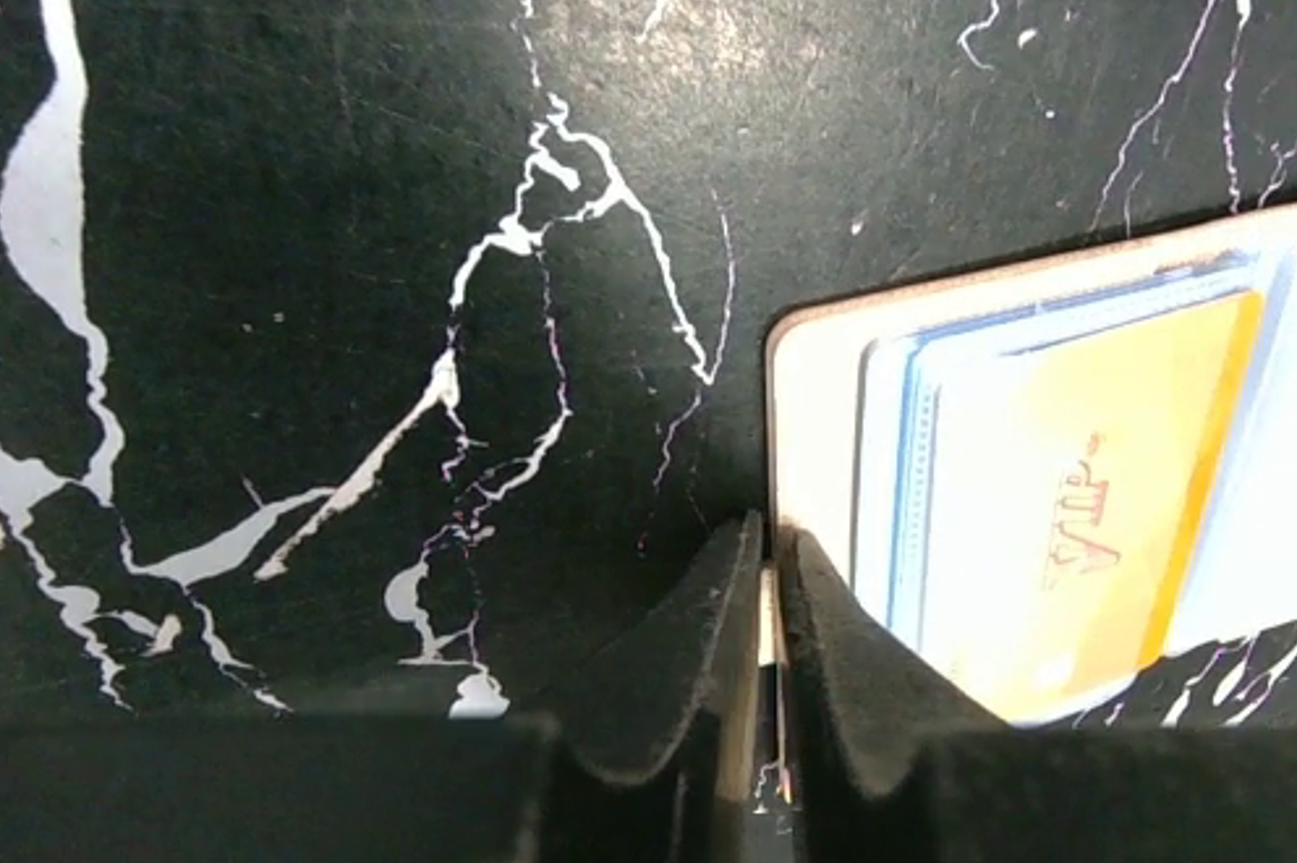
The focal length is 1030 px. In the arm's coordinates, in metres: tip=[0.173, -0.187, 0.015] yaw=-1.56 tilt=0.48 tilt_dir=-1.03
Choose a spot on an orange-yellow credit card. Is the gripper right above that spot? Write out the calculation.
Orange-yellow credit card: pixel (1078, 448)
Going straight down, the gripper lands at: (766, 545)
Gap right in the picture ≈ 0.048 m
Gap up in the picture ≈ 0.009 m
Picture right, in the arm's axes = (cos(yaw), sin(yaw)) = (cos(-1.56), sin(-1.56)) = (0.011, -1.000)
Picture up, in the arm's axes = (-sin(yaw), cos(yaw)) = (1.000, 0.011)
Move = gap right × picture right + gap up × picture up = 0.048 × (0.011, -1.000) + 0.009 × (1.000, 0.011) = (0.010, -0.048) m
New position = tip + move = (0.173, -0.187) + (0.010, -0.048) = (0.183, -0.235) m
Distance to move = √(0.010² + (-0.048)²) = 0.049 m
Lined up (within 0.02 m)? 0.049 ≥ 0.02, so no
